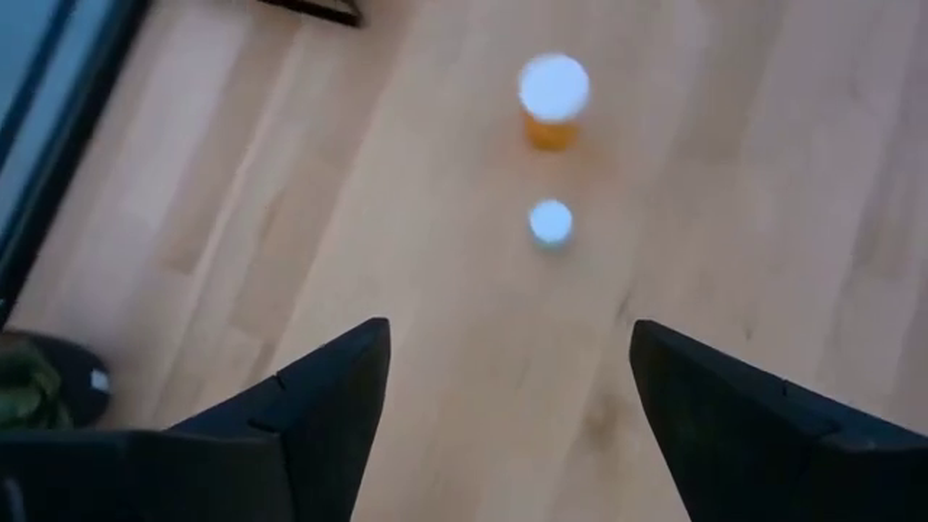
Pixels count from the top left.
Robot, how far forward along the gripper's pointing direction is the white cap near (553, 79) from your fingertips?
Around 23.3 centimetres
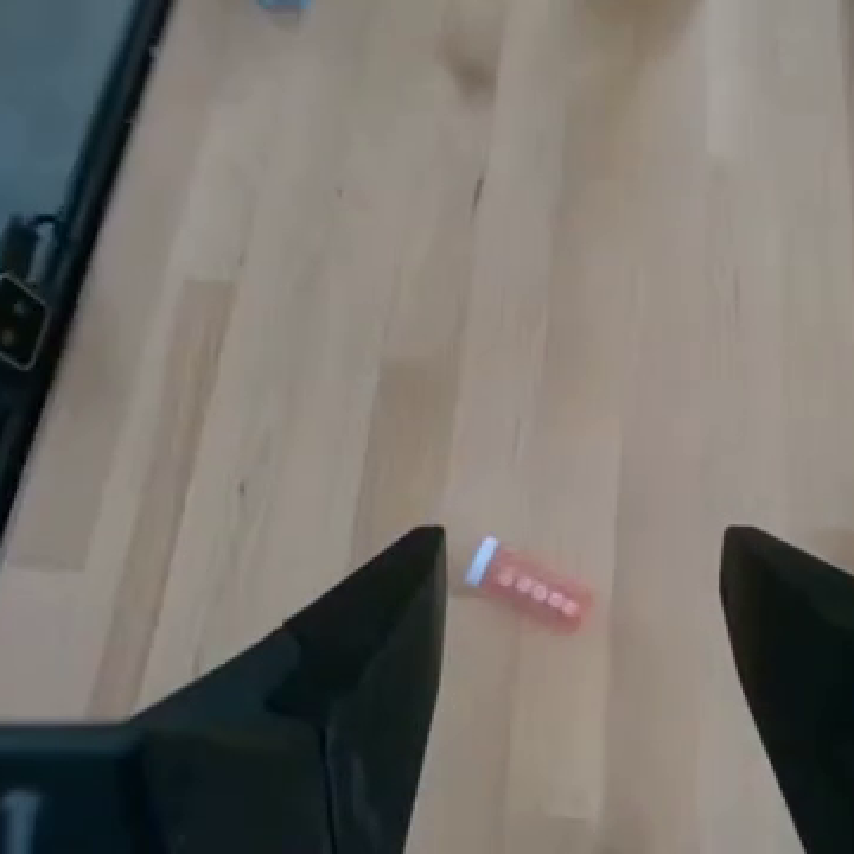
Robot, how far forward along the gripper's pointing direction is the pink bottle near (513, 580) from your fingertips?
Around 25.8 centimetres
